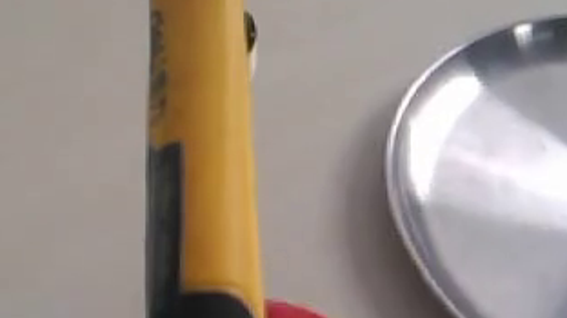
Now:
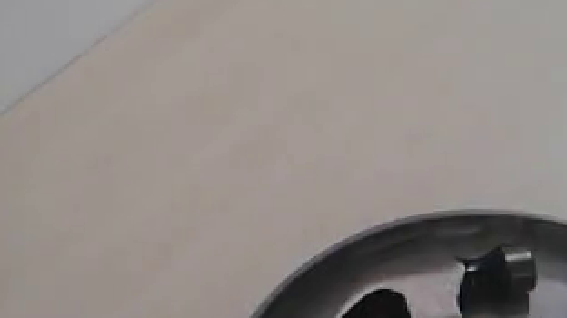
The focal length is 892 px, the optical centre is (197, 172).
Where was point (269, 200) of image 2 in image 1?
out of view
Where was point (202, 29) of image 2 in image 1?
out of view
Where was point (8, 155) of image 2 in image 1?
out of view
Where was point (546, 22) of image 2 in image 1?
out of view
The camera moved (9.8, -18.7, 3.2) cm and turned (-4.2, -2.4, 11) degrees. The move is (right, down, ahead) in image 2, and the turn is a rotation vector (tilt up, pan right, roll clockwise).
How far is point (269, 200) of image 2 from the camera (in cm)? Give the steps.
Match in image 1: out of view, so can't triangulate
Estimated depth: about 49.3 cm
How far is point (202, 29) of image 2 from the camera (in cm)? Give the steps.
Match in image 1: out of view, so can't triangulate
Estimated depth: about 57.9 cm
